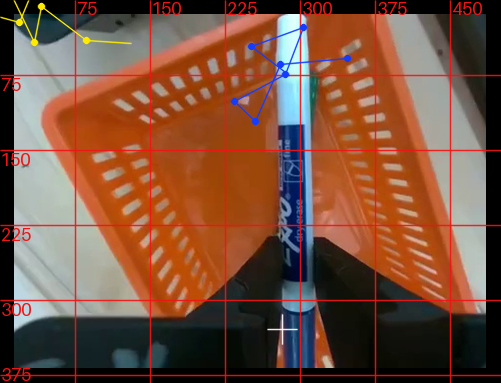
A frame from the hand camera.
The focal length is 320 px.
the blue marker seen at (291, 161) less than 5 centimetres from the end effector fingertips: Yes.
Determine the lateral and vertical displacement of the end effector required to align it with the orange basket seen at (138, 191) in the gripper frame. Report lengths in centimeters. Left 6 centimetres / up 1 centimetre.
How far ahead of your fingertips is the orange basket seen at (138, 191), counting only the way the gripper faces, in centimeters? 3 centimetres.
